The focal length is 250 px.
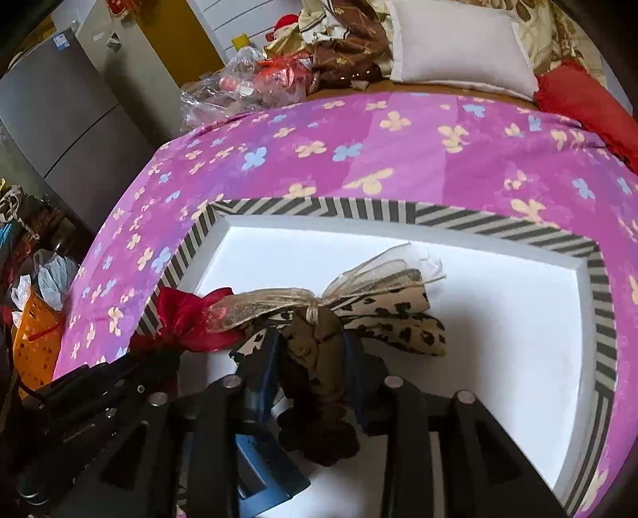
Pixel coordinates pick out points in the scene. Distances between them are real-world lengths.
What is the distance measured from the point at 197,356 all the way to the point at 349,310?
12.8 cm

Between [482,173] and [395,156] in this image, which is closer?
[482,173]

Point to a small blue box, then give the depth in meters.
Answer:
(259,469), 0.091 meters

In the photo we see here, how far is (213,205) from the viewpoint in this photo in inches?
8.46

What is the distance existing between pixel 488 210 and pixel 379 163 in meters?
0.119

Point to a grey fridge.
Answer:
[60,119]

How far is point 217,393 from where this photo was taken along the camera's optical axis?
70mm

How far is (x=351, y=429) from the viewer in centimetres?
10.2

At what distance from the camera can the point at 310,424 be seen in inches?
4.12

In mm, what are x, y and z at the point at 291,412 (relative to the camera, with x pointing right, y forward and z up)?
(-8, 112, -72)

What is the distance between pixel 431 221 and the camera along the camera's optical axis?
140 mm

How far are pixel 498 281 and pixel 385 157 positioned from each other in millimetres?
171

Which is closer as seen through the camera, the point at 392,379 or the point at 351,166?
the point at 392,379

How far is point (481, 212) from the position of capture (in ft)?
0.381

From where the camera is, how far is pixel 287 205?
18.3 centimetres

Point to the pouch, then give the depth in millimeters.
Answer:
(187,314), 162 millimeters

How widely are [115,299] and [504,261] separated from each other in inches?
17.60

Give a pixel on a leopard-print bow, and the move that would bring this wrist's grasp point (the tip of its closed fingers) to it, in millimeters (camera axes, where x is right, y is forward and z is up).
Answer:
(383,314), offset (37, -11, 15)

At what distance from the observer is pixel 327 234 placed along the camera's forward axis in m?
0.189

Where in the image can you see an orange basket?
(32, 342)

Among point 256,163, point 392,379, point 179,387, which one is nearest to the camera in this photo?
point 392,379

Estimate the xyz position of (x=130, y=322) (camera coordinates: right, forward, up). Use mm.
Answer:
(-213, 233, -60)
